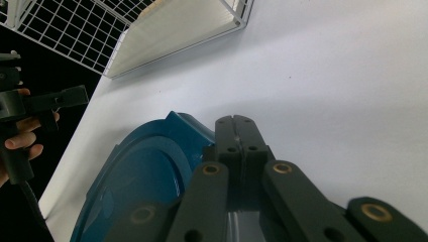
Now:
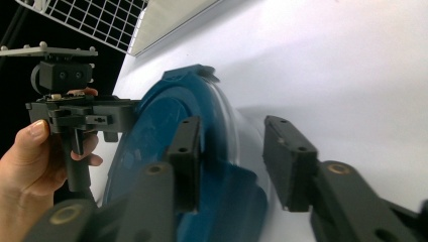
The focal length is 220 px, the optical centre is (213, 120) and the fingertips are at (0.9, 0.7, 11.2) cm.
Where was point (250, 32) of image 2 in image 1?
[220, 82]
